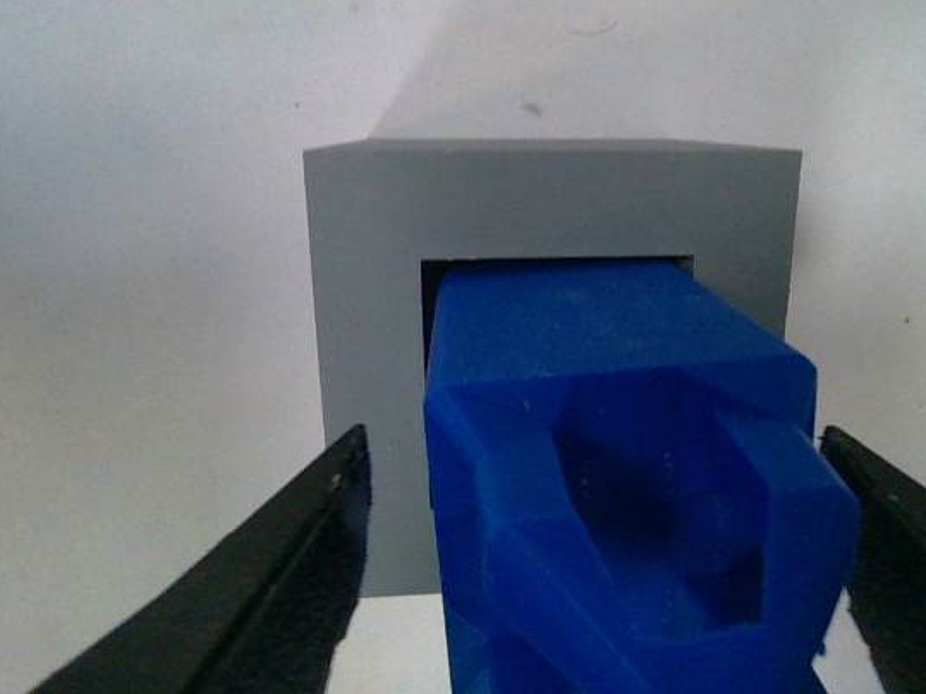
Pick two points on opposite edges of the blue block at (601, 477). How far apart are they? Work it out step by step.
Physical size: about 4.5 cm
Edges: (432, 477), (837, 477)
Apparent size = 837 - 432 = 405 px
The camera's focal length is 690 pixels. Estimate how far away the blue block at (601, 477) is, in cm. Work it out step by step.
Distance from the camera = focal length * physical size / apparent size = 690 * 4.5 / 405 = 7.7 cm
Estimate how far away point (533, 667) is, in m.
0.07
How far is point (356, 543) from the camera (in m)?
0.09
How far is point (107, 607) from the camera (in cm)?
21.6
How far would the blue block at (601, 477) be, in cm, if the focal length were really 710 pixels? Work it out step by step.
Distance from the camera = focal length * physical size / apparent size = 710 * 4.5 / 405 = 7.9 cm
